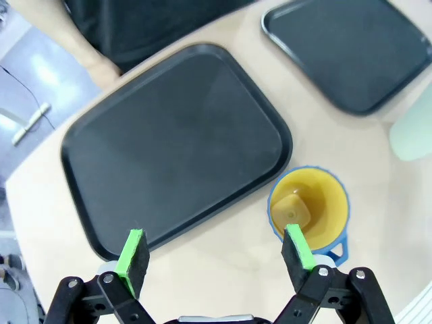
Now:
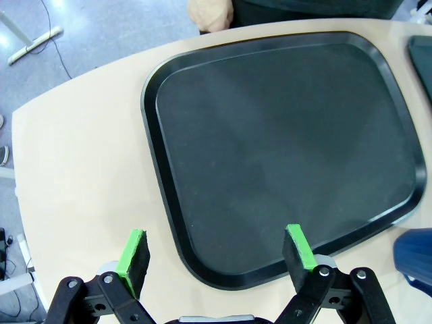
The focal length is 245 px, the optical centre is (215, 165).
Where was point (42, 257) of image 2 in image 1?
[32, 268]
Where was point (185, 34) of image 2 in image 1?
hidden
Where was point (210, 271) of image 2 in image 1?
[111, 255]
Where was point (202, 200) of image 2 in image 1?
[99, 210]
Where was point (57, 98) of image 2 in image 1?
[25, 169]
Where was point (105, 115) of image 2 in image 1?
[49, 172]
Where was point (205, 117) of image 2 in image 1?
[94, 158]
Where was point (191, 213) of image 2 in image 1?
[95, 219]
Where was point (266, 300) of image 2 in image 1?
[154, 275]
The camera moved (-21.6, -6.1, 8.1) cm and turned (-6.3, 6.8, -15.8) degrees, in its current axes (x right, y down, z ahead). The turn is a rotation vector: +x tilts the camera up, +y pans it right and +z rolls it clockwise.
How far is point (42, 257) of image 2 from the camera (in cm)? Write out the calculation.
Match in image 1: (32, 268)
Lens distortion: too large to triangulate
Depth ≈ 23.3 cm
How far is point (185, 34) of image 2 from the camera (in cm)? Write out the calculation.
Match in image 1: hidden, so can't triangulate
Depth ≈ 121.9 cm
